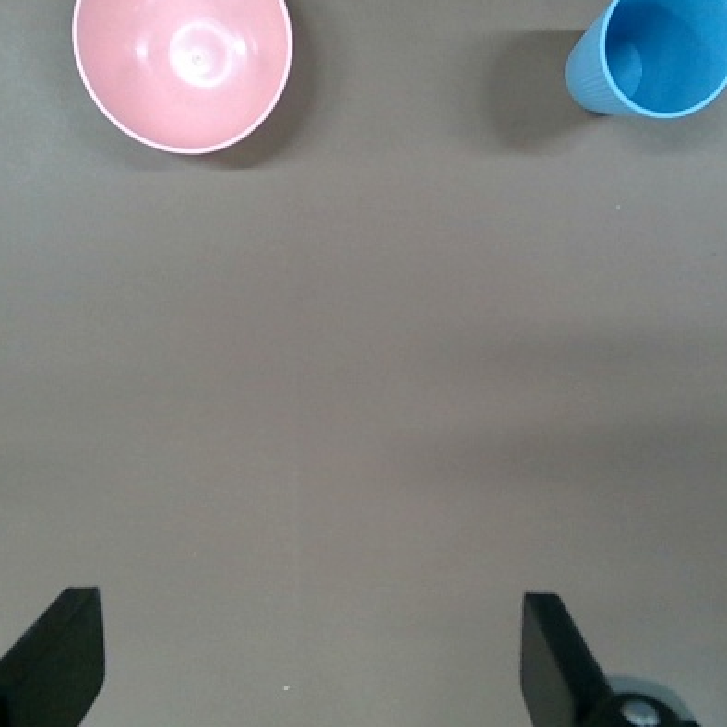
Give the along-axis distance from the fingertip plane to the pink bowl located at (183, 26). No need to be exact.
0.34 m

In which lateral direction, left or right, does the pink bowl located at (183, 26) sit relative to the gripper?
left

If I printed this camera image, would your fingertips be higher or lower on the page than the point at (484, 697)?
higher

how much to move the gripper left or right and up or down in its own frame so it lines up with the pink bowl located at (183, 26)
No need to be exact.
0.11 m left, 0.24 m up

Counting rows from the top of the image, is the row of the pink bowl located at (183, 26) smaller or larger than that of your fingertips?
smaller

